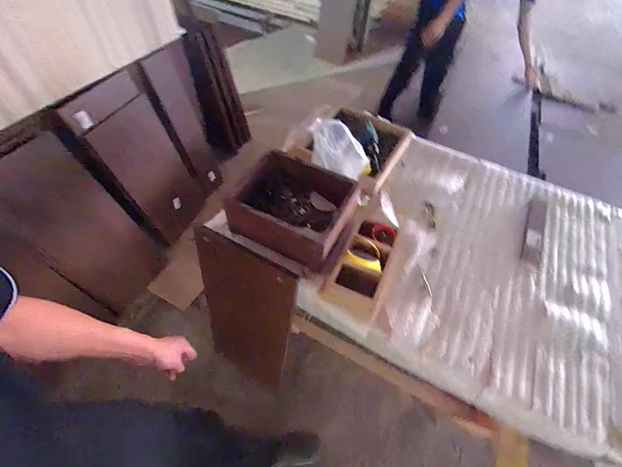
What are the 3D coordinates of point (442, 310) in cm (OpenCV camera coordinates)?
(36.7, 21.4, 87.0)

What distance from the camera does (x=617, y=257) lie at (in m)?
1.016

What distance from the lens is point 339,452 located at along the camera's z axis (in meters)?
1.364

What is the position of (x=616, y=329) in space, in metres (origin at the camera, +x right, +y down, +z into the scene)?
(0.854, 0.268, 0.872)

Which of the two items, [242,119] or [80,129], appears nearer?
[80,129]

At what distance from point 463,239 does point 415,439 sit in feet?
3.063

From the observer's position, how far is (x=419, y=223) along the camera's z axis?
1045 mm

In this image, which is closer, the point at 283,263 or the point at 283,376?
the point at 283,263

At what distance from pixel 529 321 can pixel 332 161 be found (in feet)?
2.376

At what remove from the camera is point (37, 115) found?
111.1 cm

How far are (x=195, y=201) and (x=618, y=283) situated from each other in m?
1.875

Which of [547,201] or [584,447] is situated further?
[547,201]

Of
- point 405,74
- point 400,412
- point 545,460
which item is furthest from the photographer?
point 405,74

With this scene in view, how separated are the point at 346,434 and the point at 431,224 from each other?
1.030 metres

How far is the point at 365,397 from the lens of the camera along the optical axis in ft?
4.756

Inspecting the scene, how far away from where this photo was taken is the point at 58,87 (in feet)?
3.555

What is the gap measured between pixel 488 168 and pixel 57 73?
161.2 centimetres

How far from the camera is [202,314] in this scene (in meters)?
1.654

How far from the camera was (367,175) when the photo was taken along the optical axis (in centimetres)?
107.1

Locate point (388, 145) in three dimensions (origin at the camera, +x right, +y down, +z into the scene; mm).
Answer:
(292, -331, 1176)

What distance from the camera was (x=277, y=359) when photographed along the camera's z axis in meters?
1.519

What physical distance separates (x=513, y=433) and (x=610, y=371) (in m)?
1.022

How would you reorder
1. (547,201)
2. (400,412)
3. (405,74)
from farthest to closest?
(405,74), (400,412), (547,201)
